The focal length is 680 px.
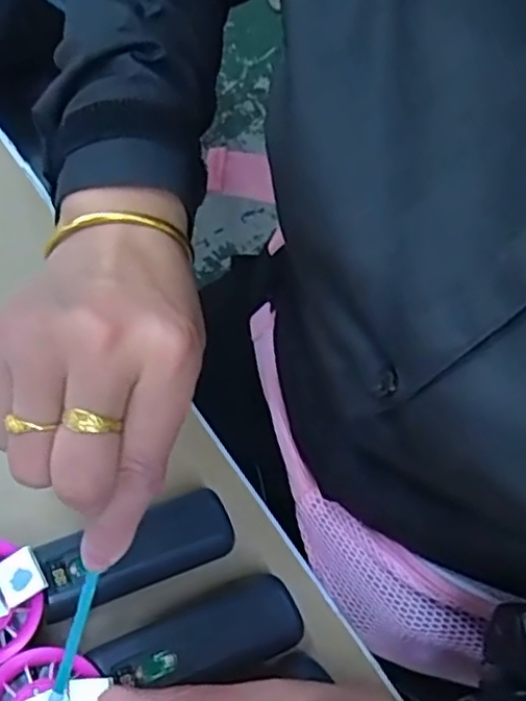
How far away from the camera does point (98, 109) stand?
300 mm

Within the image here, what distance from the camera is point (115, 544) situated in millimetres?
245

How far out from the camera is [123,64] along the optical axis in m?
0.31

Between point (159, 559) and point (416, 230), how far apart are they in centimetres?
19.0

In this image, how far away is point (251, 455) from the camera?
1.613 feet

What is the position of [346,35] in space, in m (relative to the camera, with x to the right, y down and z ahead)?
(0.022, -0.100, 0.240)

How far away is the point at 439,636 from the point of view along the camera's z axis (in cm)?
38.2

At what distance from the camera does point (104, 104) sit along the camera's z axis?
301 millimetres

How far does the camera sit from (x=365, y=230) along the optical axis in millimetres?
247

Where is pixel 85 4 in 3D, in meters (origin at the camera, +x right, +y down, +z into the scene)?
(-0.088, -0.165, 0.329)

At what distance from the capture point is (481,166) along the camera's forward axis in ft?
0.74

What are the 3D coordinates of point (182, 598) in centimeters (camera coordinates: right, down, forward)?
(-4.4, 13.1, 34.5)

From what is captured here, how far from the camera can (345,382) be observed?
0.923ft

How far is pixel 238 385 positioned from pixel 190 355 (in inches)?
10.55
